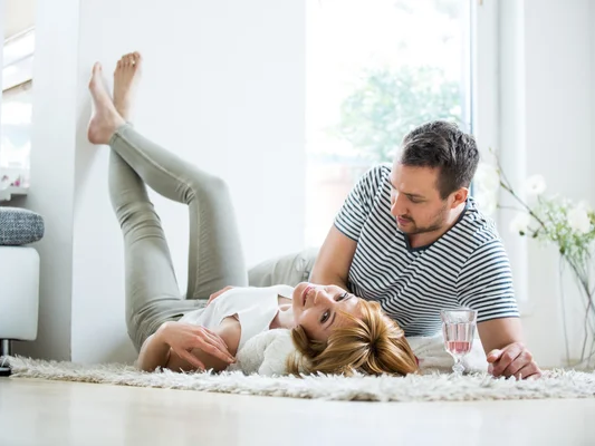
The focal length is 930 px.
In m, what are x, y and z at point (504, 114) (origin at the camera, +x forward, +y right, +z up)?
(4.17, 0.93, 0.49)

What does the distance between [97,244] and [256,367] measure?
967 millimetres

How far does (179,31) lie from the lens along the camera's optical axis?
10.3 ft

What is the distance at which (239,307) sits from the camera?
230 cm

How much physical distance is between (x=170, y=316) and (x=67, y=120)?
790mm

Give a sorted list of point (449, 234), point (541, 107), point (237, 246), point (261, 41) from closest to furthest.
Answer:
point (449, 234)
point (237, 246)
point (261, 41)
point (541, 107)

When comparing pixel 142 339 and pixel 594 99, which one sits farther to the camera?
pixel 594 99

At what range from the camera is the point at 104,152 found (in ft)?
9.59

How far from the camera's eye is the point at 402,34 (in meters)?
4.13

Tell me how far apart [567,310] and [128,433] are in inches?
126

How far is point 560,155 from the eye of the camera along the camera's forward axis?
4066 millimetres

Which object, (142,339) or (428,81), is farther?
(428,81)

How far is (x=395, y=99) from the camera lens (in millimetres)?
4115

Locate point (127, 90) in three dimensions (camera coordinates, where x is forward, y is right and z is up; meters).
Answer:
(2.91, -0.53, 0.41)

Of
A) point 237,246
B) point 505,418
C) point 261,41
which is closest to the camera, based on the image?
point 505,418

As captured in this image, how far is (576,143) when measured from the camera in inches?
162

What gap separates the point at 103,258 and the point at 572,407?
5.66 ft

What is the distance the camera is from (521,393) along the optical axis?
173 cm

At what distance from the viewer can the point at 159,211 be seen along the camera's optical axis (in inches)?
120

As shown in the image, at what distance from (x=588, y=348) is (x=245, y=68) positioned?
193cm

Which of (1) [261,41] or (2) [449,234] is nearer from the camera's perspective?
(2) [449,234]

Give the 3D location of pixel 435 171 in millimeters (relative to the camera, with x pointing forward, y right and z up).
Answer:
(2212, 330, 124)

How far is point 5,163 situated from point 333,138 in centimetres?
140
